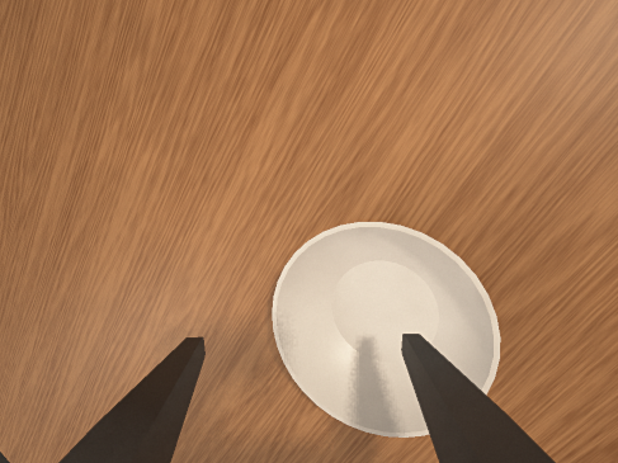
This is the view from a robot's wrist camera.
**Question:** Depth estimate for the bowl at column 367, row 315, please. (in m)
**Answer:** About 0.240 metres from the camera.

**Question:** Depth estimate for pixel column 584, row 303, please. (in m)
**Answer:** About 0.195 metres from the camera.

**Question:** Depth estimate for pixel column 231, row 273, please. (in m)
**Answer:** About 0.280 metres from the camera.

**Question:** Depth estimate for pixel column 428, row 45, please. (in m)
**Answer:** About 0.202 metres from the camera.

